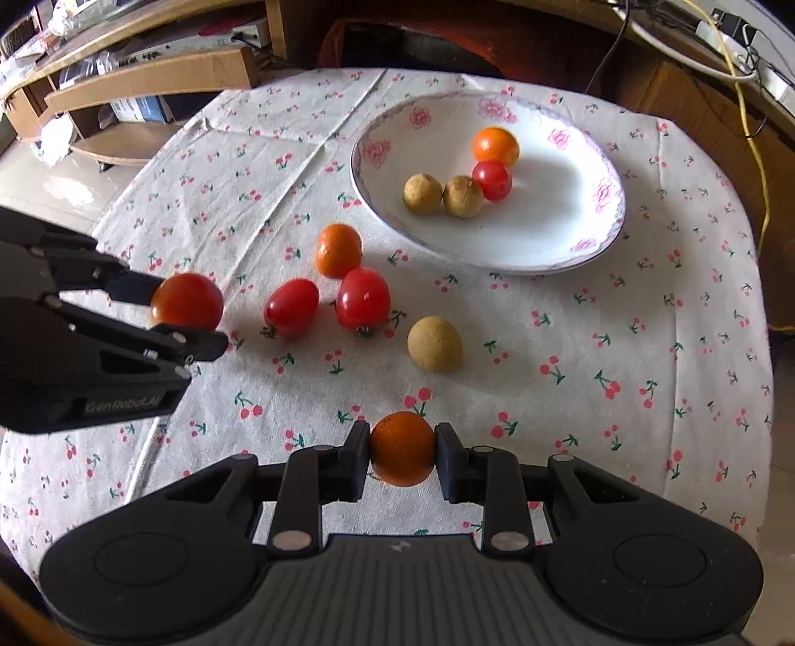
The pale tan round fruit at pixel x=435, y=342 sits 17.9 cm from the camera.
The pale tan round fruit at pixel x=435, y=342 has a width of 2.7 cm.
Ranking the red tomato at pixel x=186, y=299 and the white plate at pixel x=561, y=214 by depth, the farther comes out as the white plate.
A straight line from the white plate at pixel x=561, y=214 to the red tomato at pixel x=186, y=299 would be 23.8 cm long.
